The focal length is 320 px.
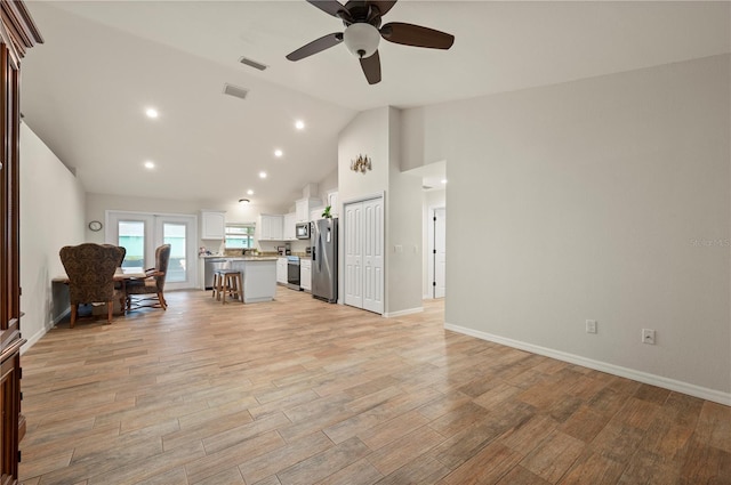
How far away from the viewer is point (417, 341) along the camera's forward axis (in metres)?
3.67

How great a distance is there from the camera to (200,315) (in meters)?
5.08

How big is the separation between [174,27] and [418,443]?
4.46m

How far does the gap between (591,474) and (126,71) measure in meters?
6.23

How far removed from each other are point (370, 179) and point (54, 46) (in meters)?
4.32

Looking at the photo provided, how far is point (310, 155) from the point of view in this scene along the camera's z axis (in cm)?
724

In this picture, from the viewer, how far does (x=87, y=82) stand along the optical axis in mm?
4410

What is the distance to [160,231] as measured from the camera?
8234mm

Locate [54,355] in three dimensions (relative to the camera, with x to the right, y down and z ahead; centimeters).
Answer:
(-312, 113, 317)

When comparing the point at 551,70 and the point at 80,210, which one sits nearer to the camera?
the point at 551,70

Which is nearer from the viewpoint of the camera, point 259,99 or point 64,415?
point 64,415

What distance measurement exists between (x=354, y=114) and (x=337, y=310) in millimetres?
3539

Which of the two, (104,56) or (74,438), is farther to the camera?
(104,56)

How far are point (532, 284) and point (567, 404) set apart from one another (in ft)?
4.49

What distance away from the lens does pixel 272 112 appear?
5.55 metres

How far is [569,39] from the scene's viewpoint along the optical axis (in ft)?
8.42

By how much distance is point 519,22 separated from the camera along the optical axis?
252cm

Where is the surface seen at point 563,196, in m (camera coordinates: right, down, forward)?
(1.98, -0.46, 3.16)

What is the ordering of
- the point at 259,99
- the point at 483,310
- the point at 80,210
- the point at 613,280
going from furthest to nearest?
the point at 80,210
the point at 259,99
the point at 483,310
the point at 613,280

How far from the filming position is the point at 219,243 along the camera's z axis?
8.89 metres

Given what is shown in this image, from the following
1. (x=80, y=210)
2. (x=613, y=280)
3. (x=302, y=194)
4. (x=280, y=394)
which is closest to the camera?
(x=280, y=394)

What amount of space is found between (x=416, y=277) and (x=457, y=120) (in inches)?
98.1

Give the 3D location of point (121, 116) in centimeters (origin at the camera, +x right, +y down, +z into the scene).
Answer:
(-399, -206, 518)
